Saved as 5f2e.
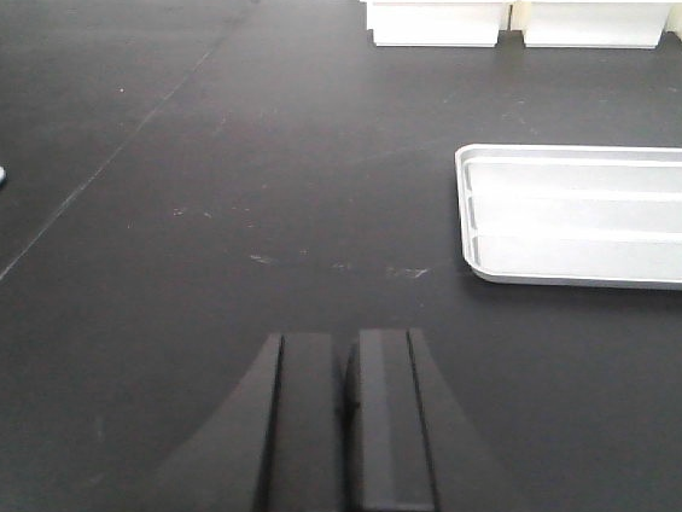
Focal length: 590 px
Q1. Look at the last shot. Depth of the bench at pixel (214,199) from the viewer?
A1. approx. 410 millimeters

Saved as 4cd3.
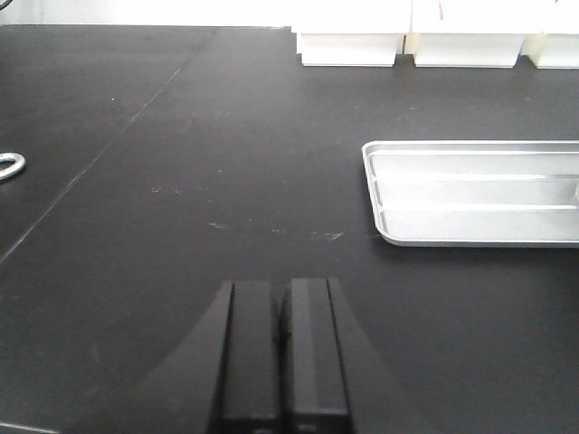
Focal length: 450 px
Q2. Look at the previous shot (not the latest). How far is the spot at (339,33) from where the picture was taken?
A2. approx. 694 millimeters

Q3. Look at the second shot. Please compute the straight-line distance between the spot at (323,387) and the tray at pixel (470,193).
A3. approx. 336 millimeters

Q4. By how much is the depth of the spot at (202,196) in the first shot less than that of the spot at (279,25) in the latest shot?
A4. 453 millimeters

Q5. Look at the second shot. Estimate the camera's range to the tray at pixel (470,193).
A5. approx. 374 millimeters

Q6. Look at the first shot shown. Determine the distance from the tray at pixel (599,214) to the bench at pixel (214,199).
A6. approx. 252 millimeters

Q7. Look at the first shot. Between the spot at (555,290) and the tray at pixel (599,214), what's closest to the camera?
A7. the spot at (555,290)

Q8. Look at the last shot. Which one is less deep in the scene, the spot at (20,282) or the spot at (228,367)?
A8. the spot at (228,367)

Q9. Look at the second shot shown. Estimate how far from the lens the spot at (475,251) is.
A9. approx. 320 millimeters

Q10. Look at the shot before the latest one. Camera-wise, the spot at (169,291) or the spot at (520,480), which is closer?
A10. the spot at (520,480)

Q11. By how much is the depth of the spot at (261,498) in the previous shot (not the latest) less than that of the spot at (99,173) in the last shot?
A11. 355 millimeters

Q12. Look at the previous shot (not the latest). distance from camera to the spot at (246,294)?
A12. approx. 334 millimeters

